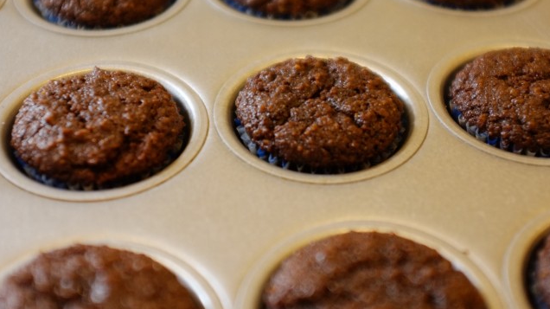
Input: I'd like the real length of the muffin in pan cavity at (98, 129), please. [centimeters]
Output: 4.2
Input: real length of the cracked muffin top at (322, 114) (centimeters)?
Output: 4.1
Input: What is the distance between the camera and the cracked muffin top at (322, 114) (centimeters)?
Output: 27.1
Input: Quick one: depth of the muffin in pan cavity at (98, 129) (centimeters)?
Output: 26.5
